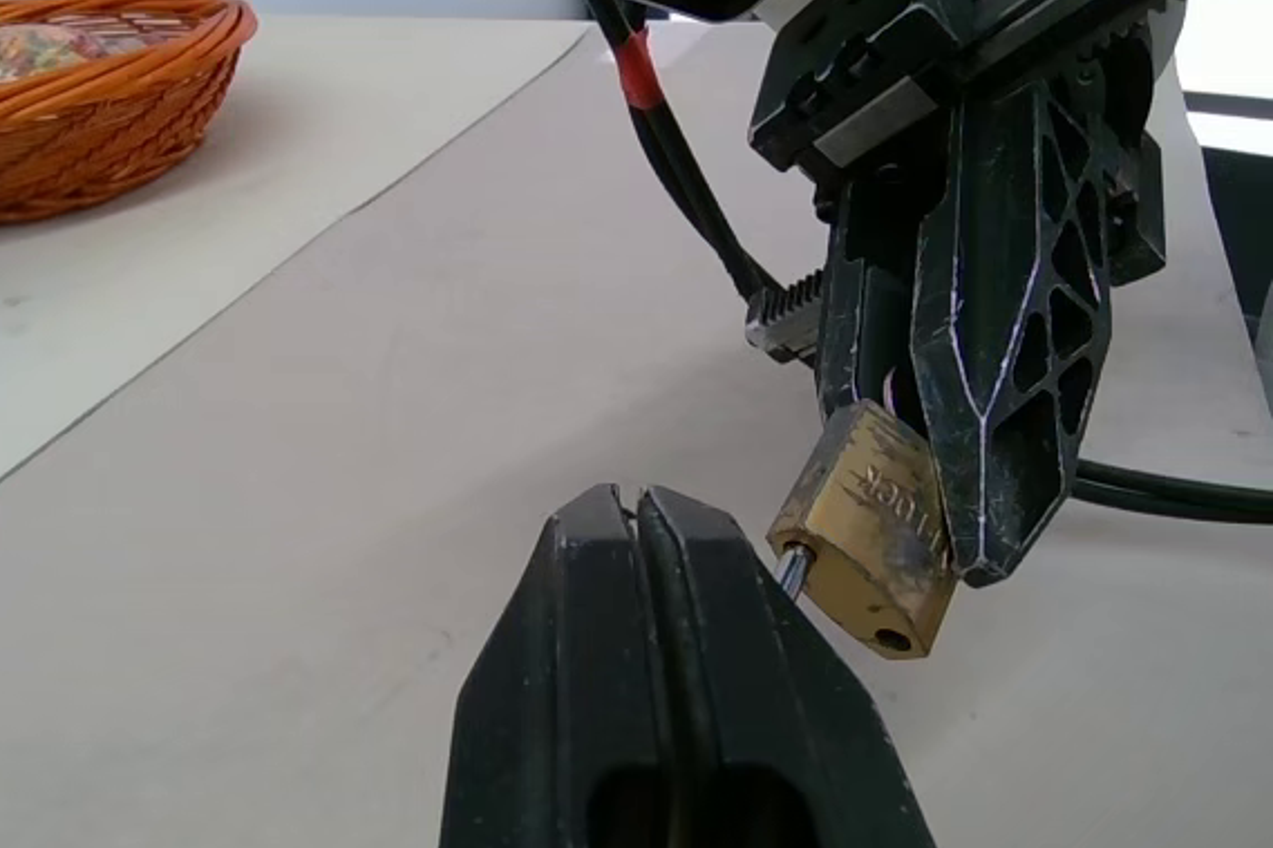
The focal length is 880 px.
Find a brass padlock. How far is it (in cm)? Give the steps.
Location: (862, 504)
Edge pixels: (834, 619), (927, 445)
Size in the image = √((927 − 834)² + (619 − 445)²) = 197 px
Actual size ≈ 2.4 cm
Depth = focal length × actual size / size in the image = 880 × 2.4 / 197 = 10.7 cm
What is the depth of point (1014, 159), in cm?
11.2
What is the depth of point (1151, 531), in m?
0.221
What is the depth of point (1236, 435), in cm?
24.6
